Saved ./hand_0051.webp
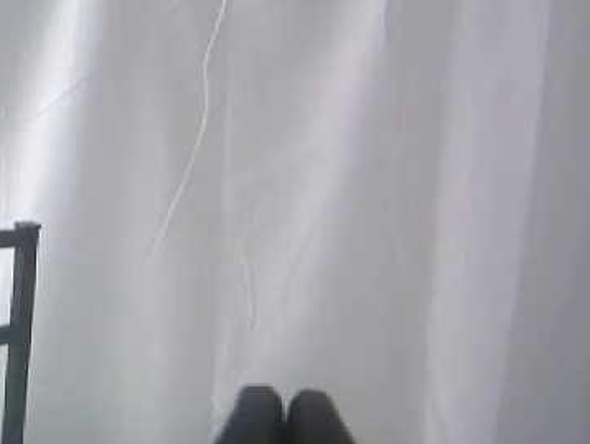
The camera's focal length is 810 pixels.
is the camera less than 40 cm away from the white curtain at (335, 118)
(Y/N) N
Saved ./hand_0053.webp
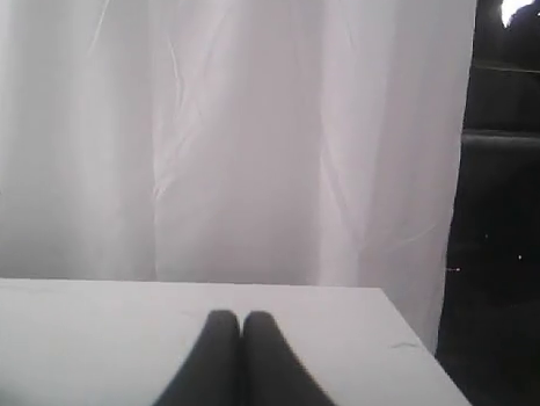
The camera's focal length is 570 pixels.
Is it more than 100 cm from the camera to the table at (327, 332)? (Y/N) N
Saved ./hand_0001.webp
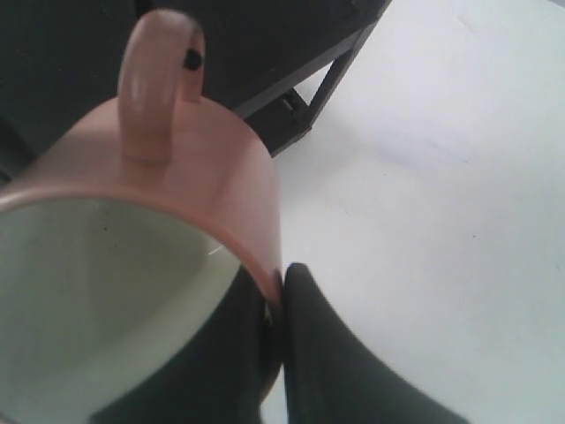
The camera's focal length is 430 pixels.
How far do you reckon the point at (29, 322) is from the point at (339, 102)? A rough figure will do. 38 cm
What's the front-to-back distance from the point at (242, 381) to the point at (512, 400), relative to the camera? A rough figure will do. 31 cm
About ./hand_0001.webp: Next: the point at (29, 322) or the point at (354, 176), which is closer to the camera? The point at (29, 322)
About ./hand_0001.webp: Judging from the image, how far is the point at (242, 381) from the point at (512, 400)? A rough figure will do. 40 cm
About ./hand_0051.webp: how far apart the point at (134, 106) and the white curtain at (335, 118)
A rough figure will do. 22 cm
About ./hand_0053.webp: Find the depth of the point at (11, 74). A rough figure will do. 76 cm
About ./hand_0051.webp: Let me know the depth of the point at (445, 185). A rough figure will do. 88 cm
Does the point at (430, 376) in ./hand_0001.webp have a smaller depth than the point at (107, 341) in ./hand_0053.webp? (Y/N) Y
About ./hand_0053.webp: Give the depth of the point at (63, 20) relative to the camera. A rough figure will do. 75 cm
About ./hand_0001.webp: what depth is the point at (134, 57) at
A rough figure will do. 9 cm
